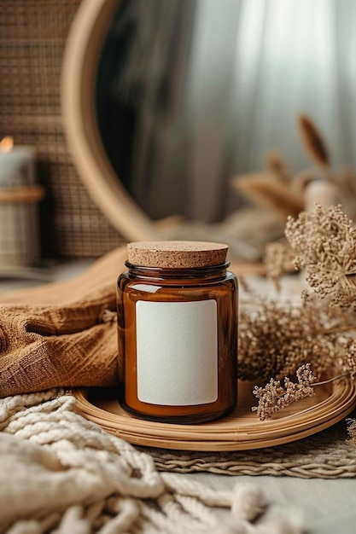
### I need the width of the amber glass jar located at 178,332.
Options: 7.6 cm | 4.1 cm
7.6 cm

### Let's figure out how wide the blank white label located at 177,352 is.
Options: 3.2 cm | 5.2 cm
5.2 cm

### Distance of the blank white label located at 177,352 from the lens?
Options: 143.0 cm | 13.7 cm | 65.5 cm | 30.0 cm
65.5 cm

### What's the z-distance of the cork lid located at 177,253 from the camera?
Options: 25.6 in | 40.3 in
25.6 in

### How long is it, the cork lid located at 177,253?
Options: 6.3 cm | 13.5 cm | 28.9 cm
6.3 cm

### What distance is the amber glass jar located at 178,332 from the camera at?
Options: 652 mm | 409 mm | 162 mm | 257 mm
652 mm

